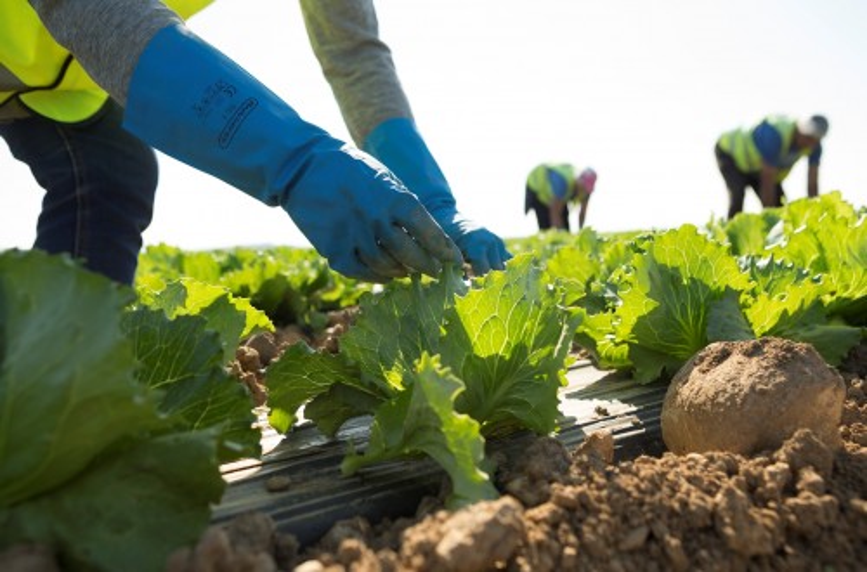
Operator: Which is farther from the spot the photo was taken from, the blue rubber glove seen at (280, 158) or point (70, 97)?
Robot: point (70, 97)
Operator: Which is farther from the spot the photo was taken from, point (186, 396) or point (7, 463)?
Robot: point (186, 396)
Operator: Give me the range from the camera to the large dirt clump seen at (751, 397). (in millimeters) A rough figure will do. Write numbers in words.
Robot: nine hundred sixty-two millimetres
Operator: I'd like the distance from the camera to point (385, 333). (in millimeters) A rough figure will do. Write numbers in words.
Robot: one thousand thirty millimetres
Operator: Straight-line distance, the large dirt clump seen at (751, 397) to the blue rubber glove seen at (280, 158), in millimeters? A rough figure will do. Write numbers in words.
Robot: four hundred thirty-eight millimetres
Operator: how far is point (7, 463) from point (70, 97) in real life
(in millimeters) A rough figure will do. Write numbers in words.
Robot: seven hundred ninety millimetres
